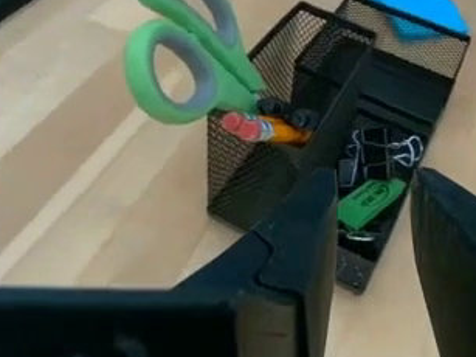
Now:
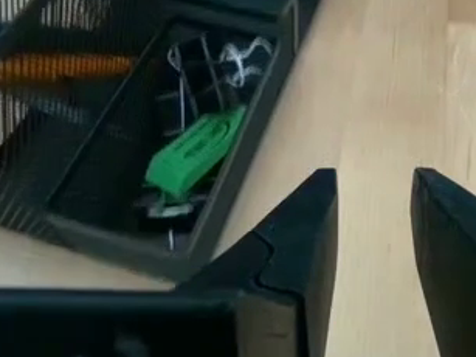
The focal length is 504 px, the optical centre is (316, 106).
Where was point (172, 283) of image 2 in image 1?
[345, 287]
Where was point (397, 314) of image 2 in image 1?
out of view
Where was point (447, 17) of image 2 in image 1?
out of view
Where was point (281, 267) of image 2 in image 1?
on the gripper
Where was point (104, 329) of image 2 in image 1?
on the gripper
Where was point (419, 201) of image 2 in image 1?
on the gripper
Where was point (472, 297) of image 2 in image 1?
on the gripper
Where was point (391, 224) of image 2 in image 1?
out of view
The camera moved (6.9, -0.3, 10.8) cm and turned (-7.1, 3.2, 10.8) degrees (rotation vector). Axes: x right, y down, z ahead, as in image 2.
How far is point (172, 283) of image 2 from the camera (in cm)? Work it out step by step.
Match in image 1: (345, 287)
Lens distortion: small
Without the rotation = (345, 287) rotated by (7.1, -3.2, -10.8) degrees = (343, 213)
Shift in x = 343 - 172 = 171 px
Pixels from centre = 343 - 316 = 27 px
Depth = (focal length * move right - pixels from centre * move ahead) / shift = (504 * 6.9 - 27 * 10.8) / 171 = (3477.6 - 291.6) / 171 = 3186 / 171 = 18.6 cm
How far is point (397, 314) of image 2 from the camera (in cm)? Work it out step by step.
Match in image 1: out of view, so can't triangulate
Depth: about 18.5 cm
